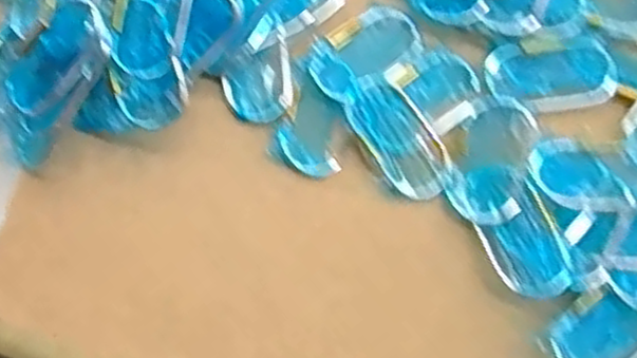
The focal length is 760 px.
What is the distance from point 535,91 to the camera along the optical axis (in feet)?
1.256

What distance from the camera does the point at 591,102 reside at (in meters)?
0.387

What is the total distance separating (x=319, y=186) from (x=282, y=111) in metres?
0.038

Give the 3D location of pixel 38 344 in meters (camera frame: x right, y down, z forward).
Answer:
(-0.119, 0.072, 0.312)

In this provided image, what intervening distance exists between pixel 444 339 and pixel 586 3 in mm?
174

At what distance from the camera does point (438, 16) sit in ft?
1.243

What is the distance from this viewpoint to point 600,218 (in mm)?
362

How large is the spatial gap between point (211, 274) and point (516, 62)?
6.89 inches

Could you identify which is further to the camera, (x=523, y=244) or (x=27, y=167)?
(x=523, y=244)

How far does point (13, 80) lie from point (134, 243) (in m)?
0.091

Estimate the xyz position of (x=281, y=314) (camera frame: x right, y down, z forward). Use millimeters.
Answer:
(-17, 57, 334)

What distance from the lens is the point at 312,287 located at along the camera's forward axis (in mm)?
341

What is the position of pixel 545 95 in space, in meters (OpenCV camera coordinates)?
(0.102, -0.040, 0.385)

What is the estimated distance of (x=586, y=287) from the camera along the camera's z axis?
35.3 centimetres

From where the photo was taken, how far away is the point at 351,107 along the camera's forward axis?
36.3cm

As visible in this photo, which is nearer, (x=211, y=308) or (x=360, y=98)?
(x=211, y=308)

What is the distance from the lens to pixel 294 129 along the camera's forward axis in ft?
1.168

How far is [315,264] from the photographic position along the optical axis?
1.129ft

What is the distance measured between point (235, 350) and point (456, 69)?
168 millimetres

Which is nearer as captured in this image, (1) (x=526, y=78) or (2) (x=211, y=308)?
(2) (x=211, y=308)

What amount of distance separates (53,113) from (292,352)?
14.4 cm
